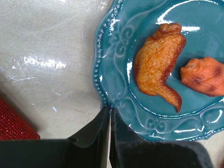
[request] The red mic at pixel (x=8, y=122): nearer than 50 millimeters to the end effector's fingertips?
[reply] Nope
